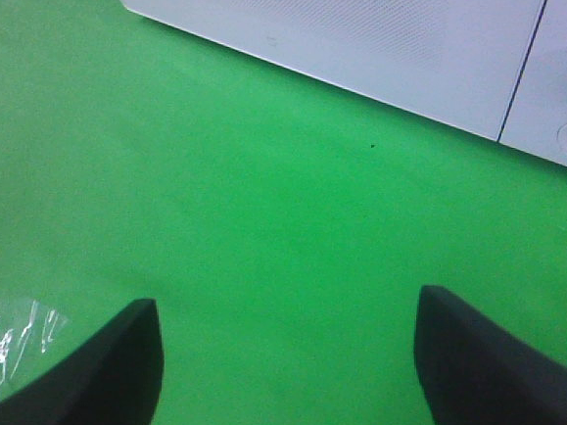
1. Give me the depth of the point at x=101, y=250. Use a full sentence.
From where the picture was taken, the point at x=101, y=250 is about 34 centimeters away.
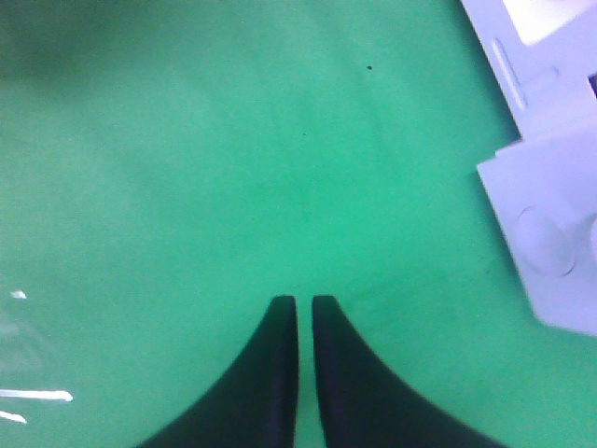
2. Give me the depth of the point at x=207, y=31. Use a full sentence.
From where the picture was taken, the point at x=207, y=31 is about 24 centimeters away.
